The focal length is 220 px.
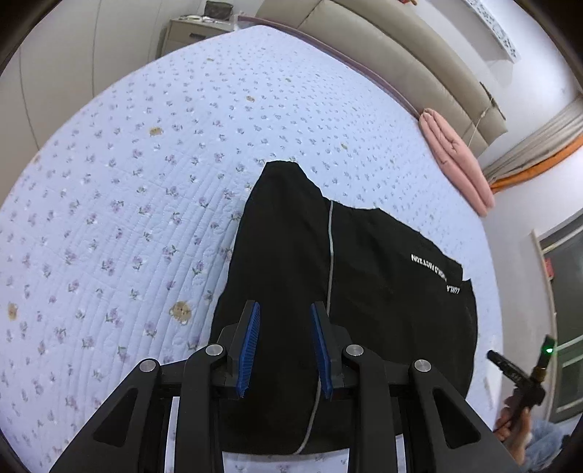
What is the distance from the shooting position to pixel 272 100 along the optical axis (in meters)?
0.432

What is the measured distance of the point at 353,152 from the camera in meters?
0.489

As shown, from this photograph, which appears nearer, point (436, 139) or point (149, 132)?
point (149, 132)

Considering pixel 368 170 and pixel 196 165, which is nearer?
pixel 196 165

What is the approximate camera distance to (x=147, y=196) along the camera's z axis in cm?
22.6

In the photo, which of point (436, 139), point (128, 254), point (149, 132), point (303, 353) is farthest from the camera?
point (436, 139)

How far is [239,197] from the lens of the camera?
0.288 m

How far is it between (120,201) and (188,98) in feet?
0.818

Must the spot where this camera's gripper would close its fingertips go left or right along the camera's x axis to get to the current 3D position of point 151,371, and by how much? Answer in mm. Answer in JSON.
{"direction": "left", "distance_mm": 48}

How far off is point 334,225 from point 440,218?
2.024ft

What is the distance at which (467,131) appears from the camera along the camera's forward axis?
1.129m

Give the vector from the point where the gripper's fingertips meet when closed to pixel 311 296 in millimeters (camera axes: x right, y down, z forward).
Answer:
(17, 3, 42)

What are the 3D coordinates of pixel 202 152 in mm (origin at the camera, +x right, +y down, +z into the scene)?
(-126, -138, 288)

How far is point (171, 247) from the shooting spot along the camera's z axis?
0.724 ft

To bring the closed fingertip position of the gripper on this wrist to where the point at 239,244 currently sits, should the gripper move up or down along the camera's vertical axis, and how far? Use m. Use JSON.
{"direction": "up", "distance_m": 0.038}

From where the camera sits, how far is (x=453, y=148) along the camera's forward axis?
837mm

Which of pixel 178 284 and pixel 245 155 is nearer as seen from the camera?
pixel 178 284

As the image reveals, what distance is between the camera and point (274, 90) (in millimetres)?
459

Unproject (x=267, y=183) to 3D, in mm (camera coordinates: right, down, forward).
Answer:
(-22, -64, 218)

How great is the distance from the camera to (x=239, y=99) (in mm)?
379

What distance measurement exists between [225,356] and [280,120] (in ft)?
1.468

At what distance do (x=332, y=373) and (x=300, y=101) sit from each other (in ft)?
1.939

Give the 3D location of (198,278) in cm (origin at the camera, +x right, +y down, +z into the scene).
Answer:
(-9.6, 3.2, 22.3)

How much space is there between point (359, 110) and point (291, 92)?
11.91 inches

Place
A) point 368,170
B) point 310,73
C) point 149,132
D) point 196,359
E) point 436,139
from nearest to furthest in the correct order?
point 196,359
point 149,132
point 368,170
point 310,73
point 436,139

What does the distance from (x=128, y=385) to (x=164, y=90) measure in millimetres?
471

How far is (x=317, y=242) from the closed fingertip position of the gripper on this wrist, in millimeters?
83
